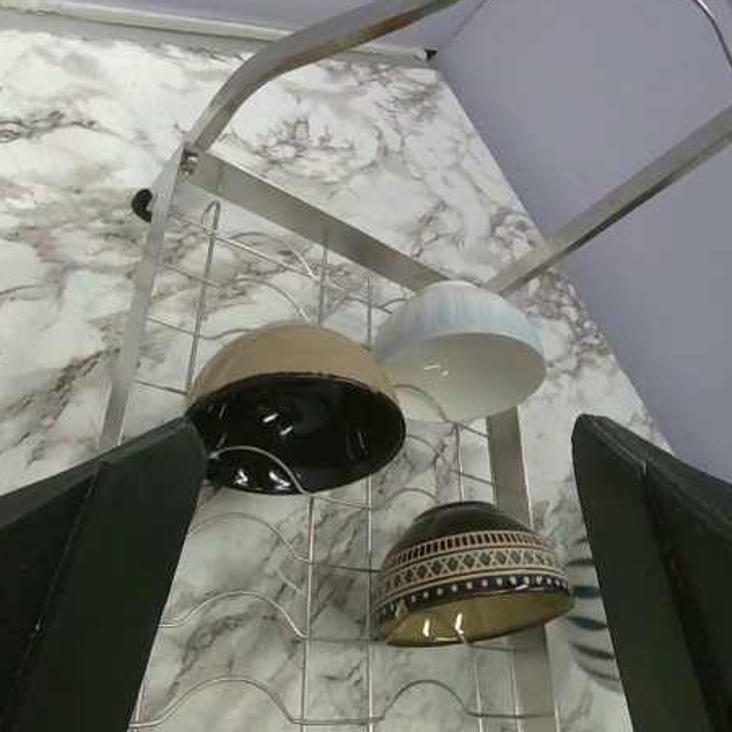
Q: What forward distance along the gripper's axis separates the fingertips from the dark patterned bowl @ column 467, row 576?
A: That'd be 0.031 metres.
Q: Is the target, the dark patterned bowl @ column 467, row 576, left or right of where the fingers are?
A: From what I can see, right.
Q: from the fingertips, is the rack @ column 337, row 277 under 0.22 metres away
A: No
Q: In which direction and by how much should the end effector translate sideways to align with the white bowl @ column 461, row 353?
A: 0.035 metres to the right, roughly.
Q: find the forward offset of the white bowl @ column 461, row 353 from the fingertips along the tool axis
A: The white bowl @ column 461, row 353 is 0.168 metres ahead.
